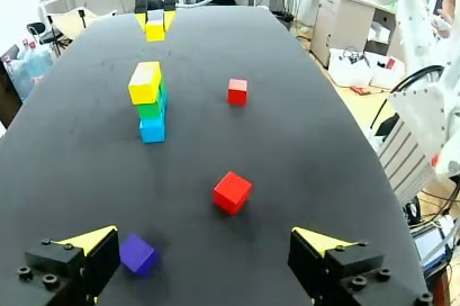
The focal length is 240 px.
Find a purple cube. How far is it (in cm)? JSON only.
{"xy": [138, 257], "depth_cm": 20.2}
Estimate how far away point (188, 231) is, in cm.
24.8
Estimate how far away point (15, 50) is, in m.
1.692
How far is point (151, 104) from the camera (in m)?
0.305
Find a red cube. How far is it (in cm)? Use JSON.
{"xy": [233, 190], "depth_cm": 25.0}
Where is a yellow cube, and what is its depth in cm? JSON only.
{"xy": [145, 78], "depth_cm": 29.3}
